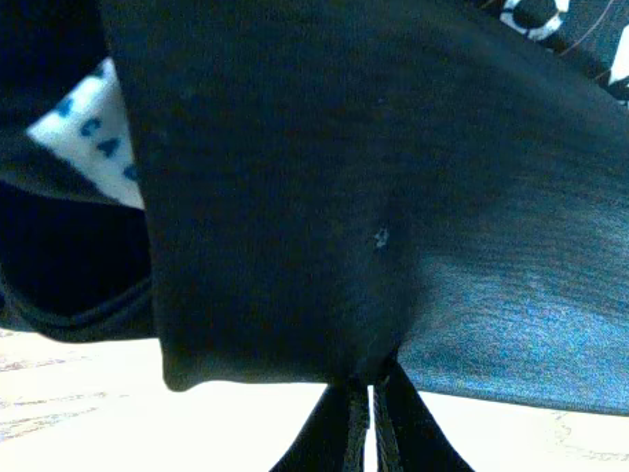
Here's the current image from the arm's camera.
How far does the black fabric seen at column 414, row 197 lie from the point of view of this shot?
Somewhere near 3 in.
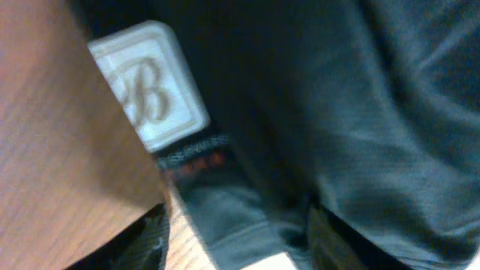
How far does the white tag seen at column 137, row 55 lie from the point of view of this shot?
Somewhere near 3 in.
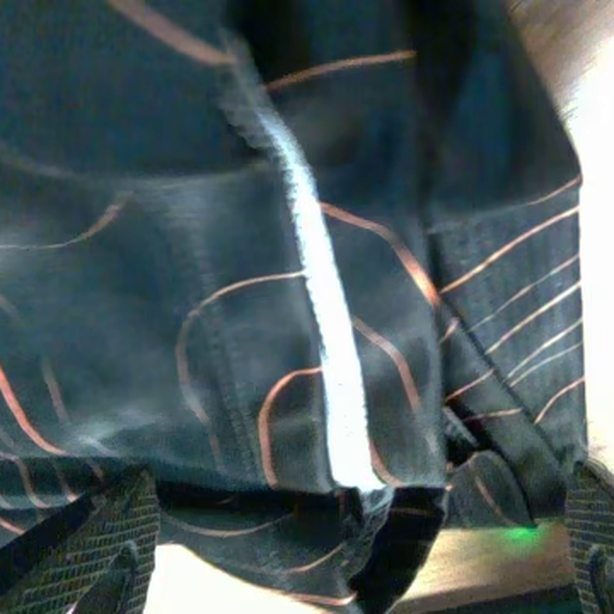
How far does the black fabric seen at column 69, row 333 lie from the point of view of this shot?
Somewhere near 5 in.
